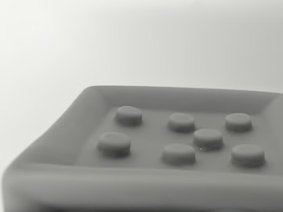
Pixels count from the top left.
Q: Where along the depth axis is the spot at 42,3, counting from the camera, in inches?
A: around 9.4 inches
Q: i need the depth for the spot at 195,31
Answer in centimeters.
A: around 23.2 centimeters
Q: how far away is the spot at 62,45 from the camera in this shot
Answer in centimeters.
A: around 24.3 centimeters
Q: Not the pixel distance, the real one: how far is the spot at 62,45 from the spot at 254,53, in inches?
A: around 4.2 inches
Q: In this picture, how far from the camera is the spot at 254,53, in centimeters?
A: around 23.2 centimeters
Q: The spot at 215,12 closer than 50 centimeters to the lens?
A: yep
